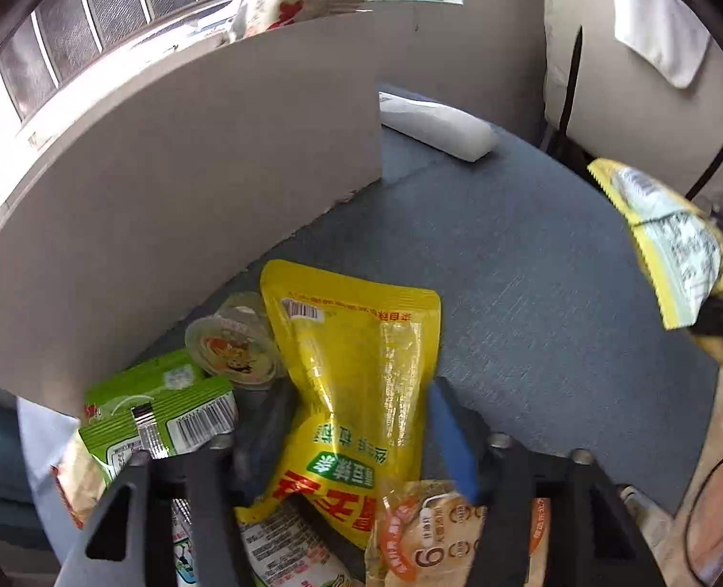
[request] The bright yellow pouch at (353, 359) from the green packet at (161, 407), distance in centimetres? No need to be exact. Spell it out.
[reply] nine centimetres
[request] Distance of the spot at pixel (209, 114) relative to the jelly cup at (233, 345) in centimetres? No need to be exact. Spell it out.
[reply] nine centimetres
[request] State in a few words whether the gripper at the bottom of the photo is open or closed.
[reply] The gripper is open.
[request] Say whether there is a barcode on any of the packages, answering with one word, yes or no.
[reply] Yes
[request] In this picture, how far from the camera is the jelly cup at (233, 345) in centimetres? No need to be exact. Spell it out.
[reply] eleven centimetres
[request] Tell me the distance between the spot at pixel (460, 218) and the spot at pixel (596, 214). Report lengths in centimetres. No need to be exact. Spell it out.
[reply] thirteen centimetres
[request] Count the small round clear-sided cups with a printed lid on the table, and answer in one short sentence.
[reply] There is one small round cup.
